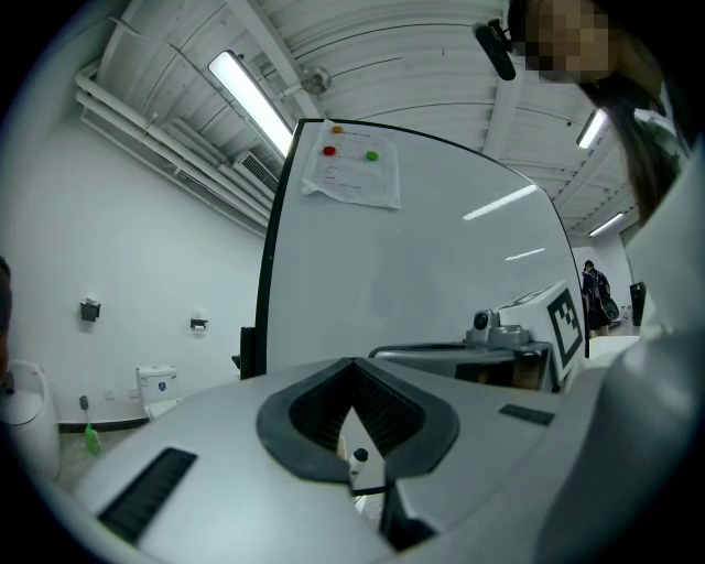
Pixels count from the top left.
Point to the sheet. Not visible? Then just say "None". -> 354,172
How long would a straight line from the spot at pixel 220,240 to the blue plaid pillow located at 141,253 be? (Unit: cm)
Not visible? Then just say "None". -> None
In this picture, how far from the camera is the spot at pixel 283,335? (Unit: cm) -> 23.7
